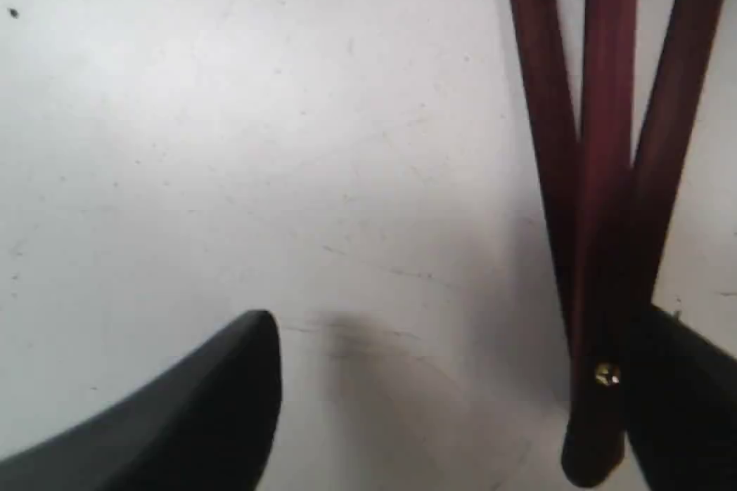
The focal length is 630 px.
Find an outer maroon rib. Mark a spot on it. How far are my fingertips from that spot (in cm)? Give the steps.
Where the fingertips would meet: at (452, 354), depth ≈ 12.2 cm
Outer maroon rib: at (539, 40), depth ≈ 14.9 cm
Forward = object depth - fingertip depth = 14.9 - 12.2 = 2.7 cm
Right of the fingertips ≈ 2.1 cm
Down from the fingertips ≈ -6.7 cm
Distance = √(forward² + right² + down²) = √(2.7² + 2.1² + (-6.7)²) = 7.5 cm
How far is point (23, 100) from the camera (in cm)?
13.5
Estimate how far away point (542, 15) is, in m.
0.148
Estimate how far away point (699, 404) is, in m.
0.090
